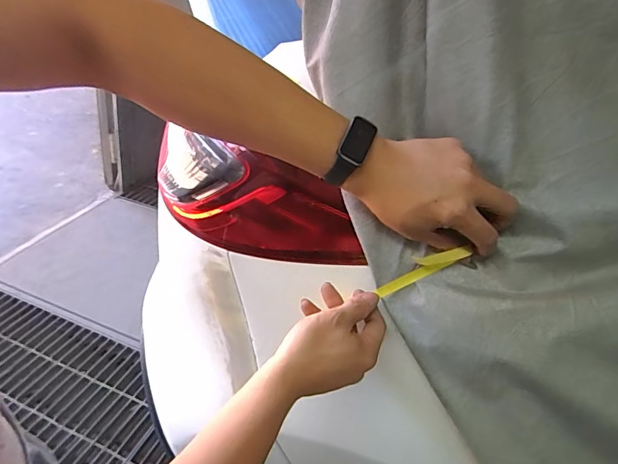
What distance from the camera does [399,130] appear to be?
1.360 ft

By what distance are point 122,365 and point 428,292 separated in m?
1.55

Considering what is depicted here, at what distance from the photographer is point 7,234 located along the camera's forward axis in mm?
2171

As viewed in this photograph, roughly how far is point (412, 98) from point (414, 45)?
0.05 meters

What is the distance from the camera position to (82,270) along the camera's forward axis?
201.3 centimetres

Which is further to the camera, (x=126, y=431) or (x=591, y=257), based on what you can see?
(x=126, y=431)

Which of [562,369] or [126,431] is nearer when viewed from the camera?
[562,369]

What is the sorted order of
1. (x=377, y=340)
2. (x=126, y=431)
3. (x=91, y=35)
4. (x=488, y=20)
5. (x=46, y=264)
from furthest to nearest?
(x=46, y=264) → (x=126, y=431) → (x=377, y=340) → (x=488, y=20) → (x=91, y=35)

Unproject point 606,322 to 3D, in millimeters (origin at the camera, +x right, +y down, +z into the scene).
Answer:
(252, 77, 361)

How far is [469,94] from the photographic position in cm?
37.5

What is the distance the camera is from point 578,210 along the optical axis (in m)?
0.36

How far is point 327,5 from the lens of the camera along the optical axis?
1.386 ft

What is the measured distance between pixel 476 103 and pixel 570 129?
87mm

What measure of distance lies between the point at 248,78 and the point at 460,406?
36.0cm

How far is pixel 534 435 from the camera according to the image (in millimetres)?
396

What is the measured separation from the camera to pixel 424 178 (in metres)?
0.36

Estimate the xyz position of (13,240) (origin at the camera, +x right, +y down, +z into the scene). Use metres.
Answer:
(-1.496, 0.043, 2.154)

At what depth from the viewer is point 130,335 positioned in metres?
1.71

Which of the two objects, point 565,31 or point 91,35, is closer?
point 91,35

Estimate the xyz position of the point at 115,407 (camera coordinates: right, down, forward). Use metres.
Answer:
(-0.681, 0.619, 1.499)

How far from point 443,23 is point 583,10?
4.63 inches

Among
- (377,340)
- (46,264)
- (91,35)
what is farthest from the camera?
(46,264)

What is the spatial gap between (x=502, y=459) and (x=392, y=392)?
0.490 ft
